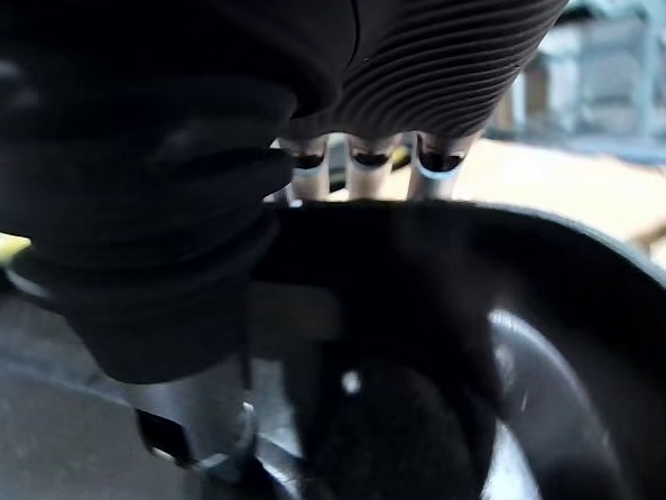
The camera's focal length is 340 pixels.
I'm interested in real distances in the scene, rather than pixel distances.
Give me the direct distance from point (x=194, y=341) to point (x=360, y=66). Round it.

Estimated: 7 centimetres.

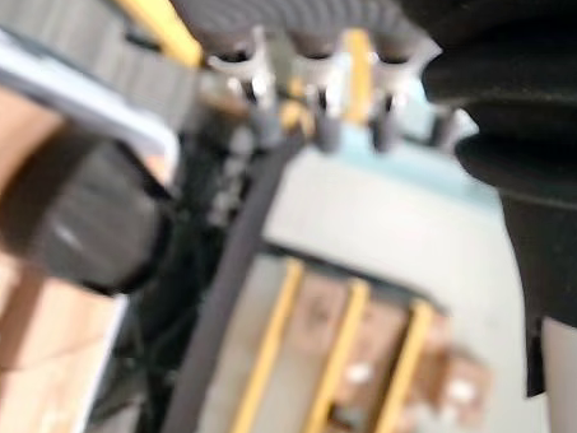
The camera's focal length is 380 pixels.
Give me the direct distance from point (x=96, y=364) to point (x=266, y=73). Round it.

Estimated: 55 centimetres.

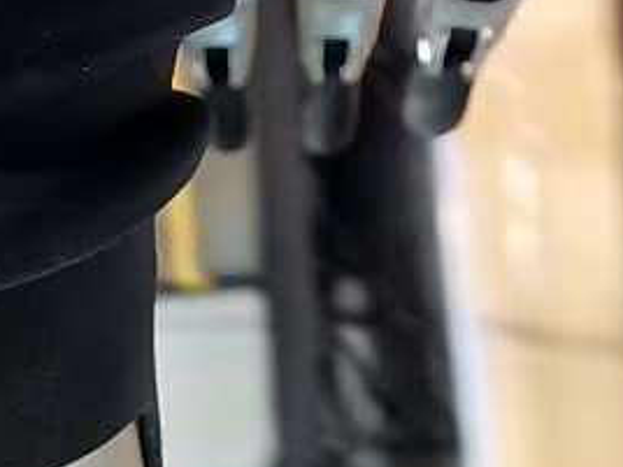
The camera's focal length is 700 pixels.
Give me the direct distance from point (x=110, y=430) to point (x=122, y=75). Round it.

Estimated: 4 centimetres.

